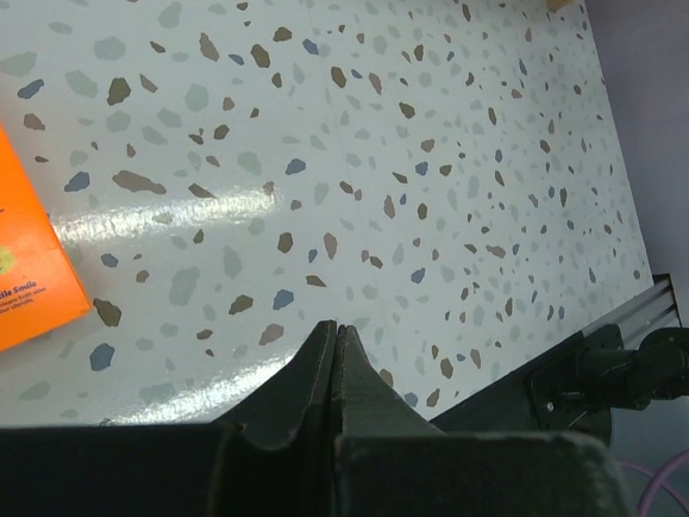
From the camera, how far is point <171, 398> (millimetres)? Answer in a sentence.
In this image, the depth of point <171, 398> is roughly 291mm.
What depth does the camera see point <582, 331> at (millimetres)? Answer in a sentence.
Relative to the camera, point <582, 331> sits at a depth of 551mm.
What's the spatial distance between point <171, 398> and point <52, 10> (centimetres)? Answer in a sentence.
Measured in 3D, the distance from point <171, 398> to point <52, 10> is 24.6cm.
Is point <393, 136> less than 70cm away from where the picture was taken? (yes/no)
yes
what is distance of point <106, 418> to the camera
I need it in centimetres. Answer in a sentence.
In camera coordinates, point <106, 418> has a depth of 27.0cm.
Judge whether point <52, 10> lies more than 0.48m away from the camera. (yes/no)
no
